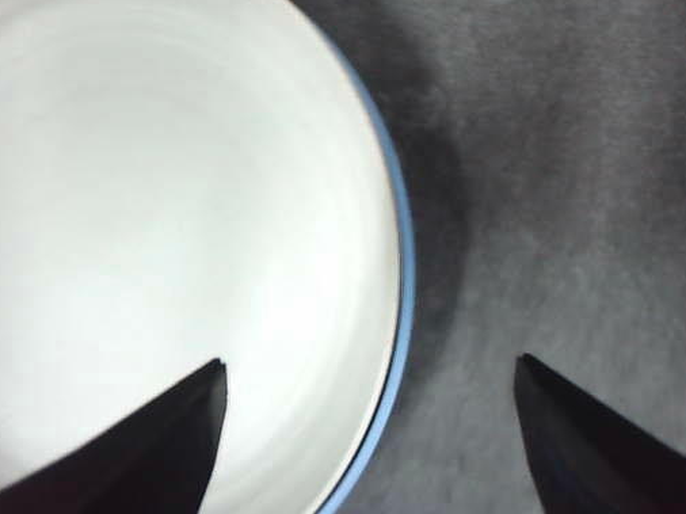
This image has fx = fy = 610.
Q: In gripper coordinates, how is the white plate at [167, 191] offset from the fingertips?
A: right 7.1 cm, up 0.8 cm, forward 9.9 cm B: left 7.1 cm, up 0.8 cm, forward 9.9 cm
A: B
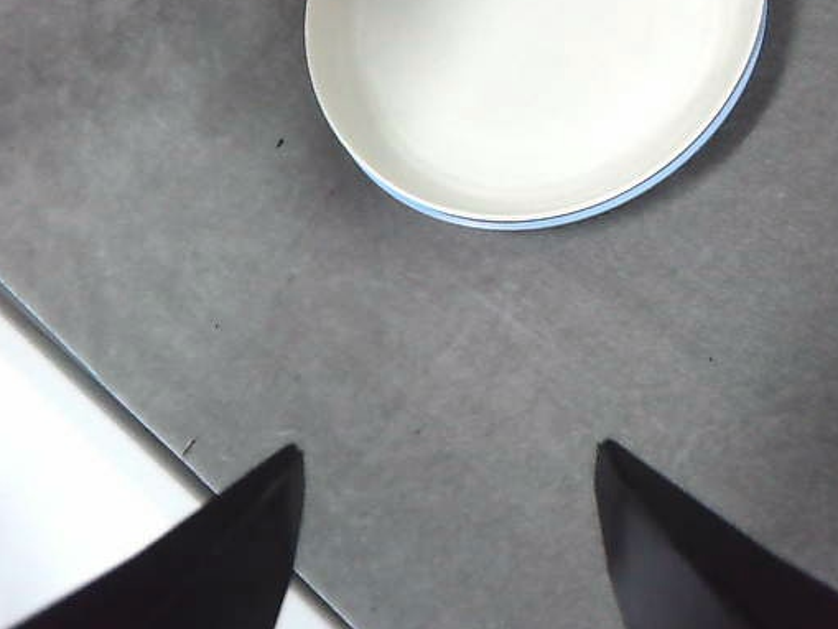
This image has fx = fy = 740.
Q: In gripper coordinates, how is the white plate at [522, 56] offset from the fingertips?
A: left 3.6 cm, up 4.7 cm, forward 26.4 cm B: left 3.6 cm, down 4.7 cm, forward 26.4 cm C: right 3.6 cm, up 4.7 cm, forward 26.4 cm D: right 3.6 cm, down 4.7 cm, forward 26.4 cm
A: C
